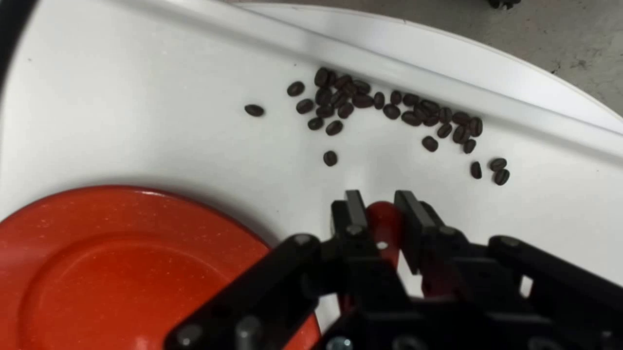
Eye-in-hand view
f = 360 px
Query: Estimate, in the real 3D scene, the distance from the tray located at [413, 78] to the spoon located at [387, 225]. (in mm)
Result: 91 millimeters
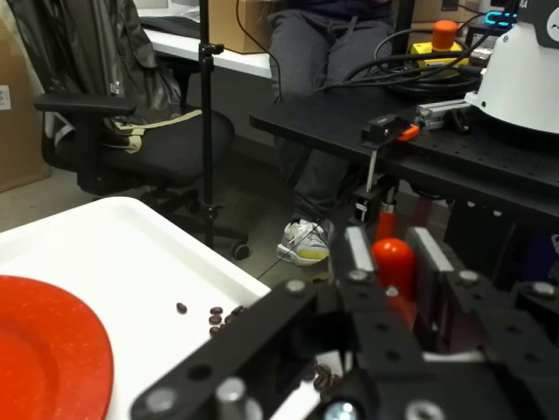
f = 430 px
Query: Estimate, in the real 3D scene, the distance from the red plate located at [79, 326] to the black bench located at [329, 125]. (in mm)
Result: 373 millimeters
